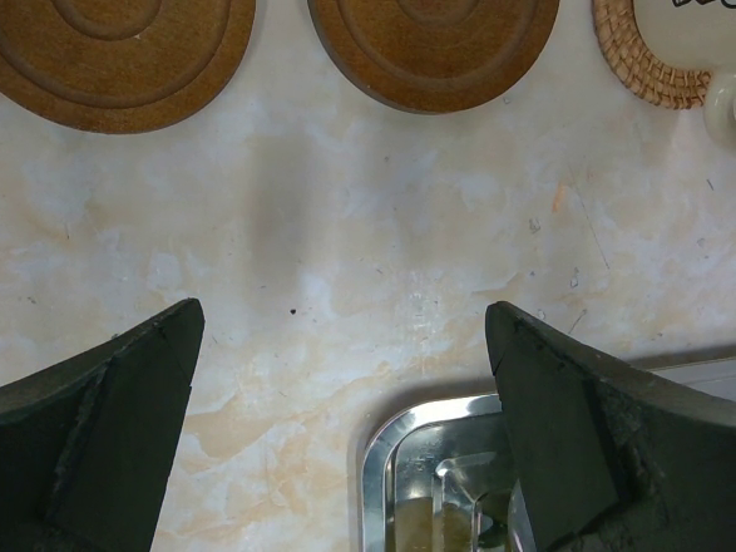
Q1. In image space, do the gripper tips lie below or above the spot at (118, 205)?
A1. Below

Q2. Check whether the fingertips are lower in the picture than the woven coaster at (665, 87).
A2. Yes

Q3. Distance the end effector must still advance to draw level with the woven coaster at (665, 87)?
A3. 13.3 centimeters

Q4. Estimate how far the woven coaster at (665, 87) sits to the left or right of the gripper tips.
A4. Right: 15.5 centimeters

